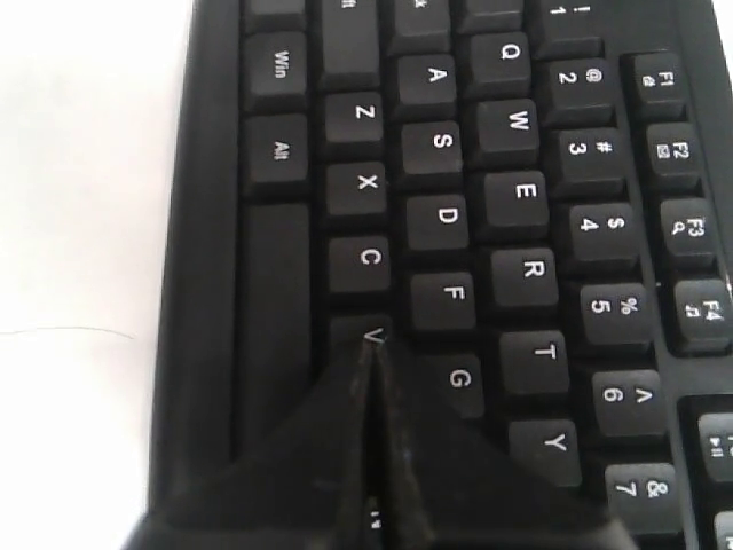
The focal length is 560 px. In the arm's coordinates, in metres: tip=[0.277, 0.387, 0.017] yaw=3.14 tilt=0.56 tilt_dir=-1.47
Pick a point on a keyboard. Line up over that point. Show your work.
Keyboard: at (219, 228)
Spot straight below the gripper: (373, 409)
Gap right in the picture ≈ -0.039 m
Gap up in the picture ≈ 0.043 m
Picture right, in the arm's axes = (cos(yaw), sin(yaw)) = (cos(3.14), sin(3.14)) = (-1.000, 0.002)
Picture up, in the arm's axes = (-sin(yaw), cos(yaw)) = (-0.002, -1.000)
Move = gap right × picture right + gap up × picture up = -0.039 × (-1.000, 0.002) + 0.043 × (-0.002, -1.000) = (0.039, -0.043) m
Target = tip + move = (0.277, 0.387) + (0.039, -0.043) = (0.316, 0.344) m
Distance to move = √(0.039² + (-0.043)²) = 0.058 m
Lined up before moving (within 0.02 m)? 0.058 ≥ 0.02, so no
